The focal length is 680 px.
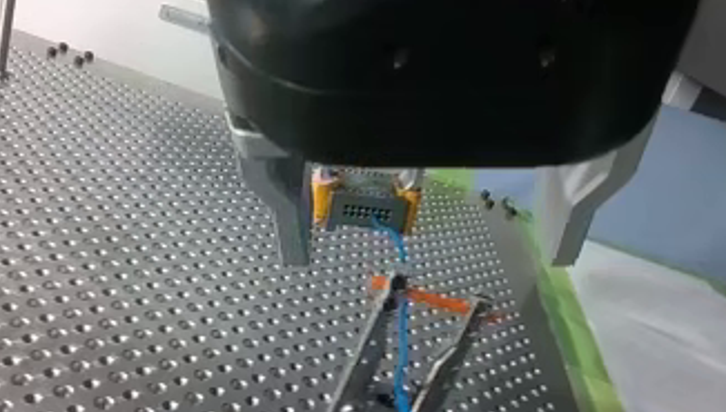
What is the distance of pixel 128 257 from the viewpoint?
45.3 centimetres

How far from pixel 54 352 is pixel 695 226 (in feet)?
3.108

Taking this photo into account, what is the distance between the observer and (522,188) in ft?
3.092

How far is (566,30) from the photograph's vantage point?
78 mm

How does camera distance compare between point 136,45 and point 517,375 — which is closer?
point 517,375

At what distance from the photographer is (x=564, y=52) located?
3.16 inches

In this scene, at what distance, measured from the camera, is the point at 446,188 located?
82.7 cm

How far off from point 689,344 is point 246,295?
1.549 ft

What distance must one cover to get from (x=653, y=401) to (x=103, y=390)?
414mm

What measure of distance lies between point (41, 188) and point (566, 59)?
48.7cm

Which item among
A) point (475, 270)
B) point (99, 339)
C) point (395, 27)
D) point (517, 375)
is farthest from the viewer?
point (475, 270)

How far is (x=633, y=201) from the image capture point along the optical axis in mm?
1034

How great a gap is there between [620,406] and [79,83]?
0.598m

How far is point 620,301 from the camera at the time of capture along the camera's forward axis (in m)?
0.700

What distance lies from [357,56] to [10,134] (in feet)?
1.825

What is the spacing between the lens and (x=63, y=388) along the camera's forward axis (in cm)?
33.4

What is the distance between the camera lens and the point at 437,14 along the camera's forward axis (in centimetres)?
7.6

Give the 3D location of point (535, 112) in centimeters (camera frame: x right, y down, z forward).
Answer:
(2.2, -1.2, 8.5)

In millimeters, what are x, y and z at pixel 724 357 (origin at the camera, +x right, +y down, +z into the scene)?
(373, 156, 690)

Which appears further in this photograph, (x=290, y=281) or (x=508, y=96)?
(x=290, y=281)

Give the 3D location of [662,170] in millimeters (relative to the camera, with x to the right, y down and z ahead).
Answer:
(504, -60, 1136)

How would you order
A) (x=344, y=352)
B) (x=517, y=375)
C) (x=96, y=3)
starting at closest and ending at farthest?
(x=344, y=352)
(x=517, y=375)
(x=96, y=3)

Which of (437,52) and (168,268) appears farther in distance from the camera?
(168,268)
